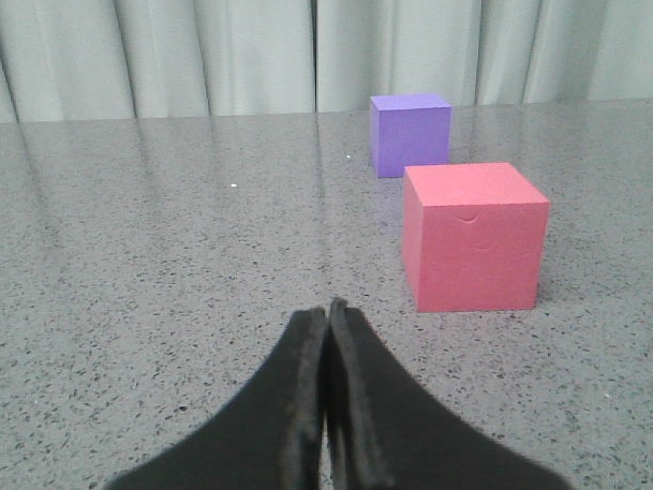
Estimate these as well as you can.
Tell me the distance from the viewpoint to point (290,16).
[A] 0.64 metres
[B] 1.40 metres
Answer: A
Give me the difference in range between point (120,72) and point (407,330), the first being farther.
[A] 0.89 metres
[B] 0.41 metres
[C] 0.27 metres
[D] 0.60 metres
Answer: B
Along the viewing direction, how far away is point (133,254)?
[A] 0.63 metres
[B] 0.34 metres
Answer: B
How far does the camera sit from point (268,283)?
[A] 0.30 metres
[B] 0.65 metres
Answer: A
